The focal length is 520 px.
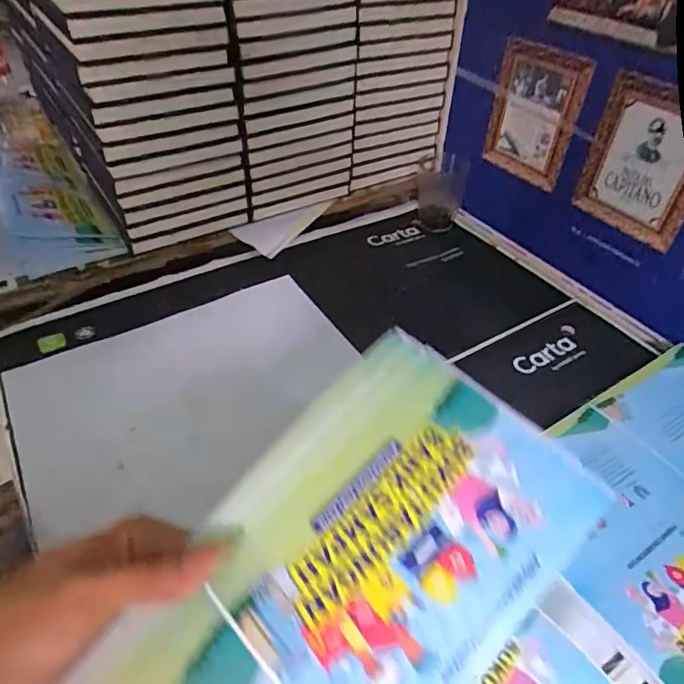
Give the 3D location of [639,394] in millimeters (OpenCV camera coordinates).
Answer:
(297, 52, 516)

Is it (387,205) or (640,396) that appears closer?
(640,396)

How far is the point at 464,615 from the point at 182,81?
0.55 meters

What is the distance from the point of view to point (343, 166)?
0.74 metres

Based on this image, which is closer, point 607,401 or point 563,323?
point 607,401

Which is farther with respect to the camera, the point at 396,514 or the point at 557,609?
the point at 557,609

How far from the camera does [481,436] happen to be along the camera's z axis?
249 mm

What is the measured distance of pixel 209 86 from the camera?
1.861 ft

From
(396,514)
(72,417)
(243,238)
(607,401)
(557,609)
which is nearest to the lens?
(396,514)

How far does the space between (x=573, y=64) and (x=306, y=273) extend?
0.40m

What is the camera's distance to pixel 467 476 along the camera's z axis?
24.0 cm

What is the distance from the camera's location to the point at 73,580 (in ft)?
0.69

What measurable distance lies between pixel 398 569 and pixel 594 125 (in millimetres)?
582

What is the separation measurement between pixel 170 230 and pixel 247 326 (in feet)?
0.53

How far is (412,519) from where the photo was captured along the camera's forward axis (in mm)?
230

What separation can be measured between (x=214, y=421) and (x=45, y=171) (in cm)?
45.8

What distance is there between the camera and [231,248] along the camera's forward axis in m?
0.68

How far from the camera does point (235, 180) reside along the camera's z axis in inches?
25.44

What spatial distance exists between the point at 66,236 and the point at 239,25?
31.2cm

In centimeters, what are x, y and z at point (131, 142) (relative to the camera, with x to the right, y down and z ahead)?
(-22.2, -21.1, 54.5)

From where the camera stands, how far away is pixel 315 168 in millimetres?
704

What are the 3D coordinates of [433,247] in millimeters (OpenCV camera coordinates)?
(131, -136, 739)

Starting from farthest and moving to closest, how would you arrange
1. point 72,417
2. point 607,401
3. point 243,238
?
1. point 243,238
2. point 72,417
3. point 607,401
